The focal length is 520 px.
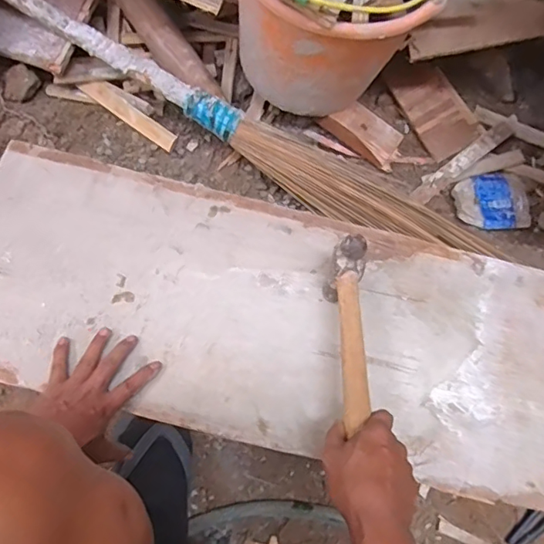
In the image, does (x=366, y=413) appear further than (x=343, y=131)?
No

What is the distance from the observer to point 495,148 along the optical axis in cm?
88.9

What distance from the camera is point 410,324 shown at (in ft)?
2.232

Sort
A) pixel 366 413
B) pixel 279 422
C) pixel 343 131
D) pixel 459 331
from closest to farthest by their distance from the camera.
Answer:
pixel 366 413 → pixel 279 422 → pixel 459 331 → pixel 343 131

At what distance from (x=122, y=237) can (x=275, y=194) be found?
28.9 cm

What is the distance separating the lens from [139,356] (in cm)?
62.0

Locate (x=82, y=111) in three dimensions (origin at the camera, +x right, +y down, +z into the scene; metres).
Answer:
(-0.327, -0.275, 0.900)

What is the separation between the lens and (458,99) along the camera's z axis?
92.1 centimetres

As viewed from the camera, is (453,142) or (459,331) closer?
(459,331)

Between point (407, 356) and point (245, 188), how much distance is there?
1.278ft

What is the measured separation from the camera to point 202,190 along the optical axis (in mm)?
730

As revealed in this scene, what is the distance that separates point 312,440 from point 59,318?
339 millimetres

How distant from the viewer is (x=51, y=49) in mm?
834

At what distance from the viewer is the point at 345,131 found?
0.870 metres

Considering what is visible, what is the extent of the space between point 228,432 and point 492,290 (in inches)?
15.66

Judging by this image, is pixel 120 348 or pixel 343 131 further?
pixel 343 131

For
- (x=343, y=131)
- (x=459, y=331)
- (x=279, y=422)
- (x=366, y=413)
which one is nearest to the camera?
(x=366, y=413)

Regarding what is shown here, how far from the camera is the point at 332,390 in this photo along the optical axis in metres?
0.626

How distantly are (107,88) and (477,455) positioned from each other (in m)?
0.788

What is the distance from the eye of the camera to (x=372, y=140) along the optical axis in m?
0.866

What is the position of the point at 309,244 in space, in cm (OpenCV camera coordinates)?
(5.1, -3.6, 71.0)

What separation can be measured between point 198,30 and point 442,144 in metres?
0.460

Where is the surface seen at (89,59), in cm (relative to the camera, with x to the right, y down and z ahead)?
(-29.7, -34.6, 85.8)
